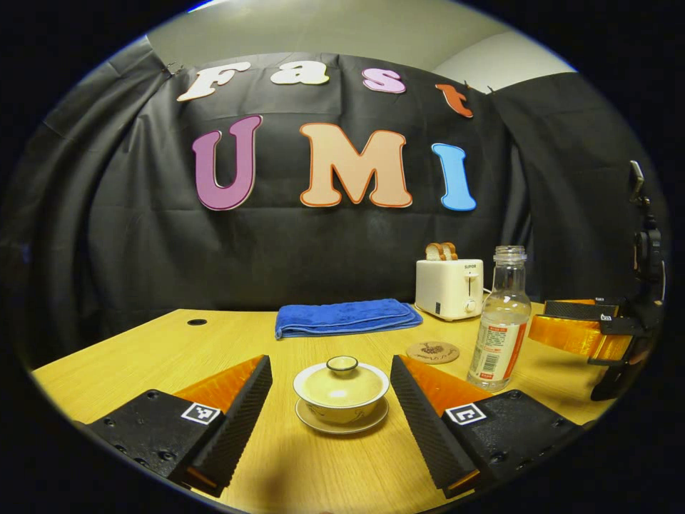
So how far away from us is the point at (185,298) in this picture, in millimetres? around 606 millimetres
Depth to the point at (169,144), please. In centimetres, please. around 53.5 centimetres
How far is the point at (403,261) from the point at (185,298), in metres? around 0.719 metres
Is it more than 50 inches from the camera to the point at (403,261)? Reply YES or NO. NO
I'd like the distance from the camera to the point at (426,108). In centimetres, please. around 69.6 centimetres
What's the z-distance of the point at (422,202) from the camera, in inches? around 27.3 inches
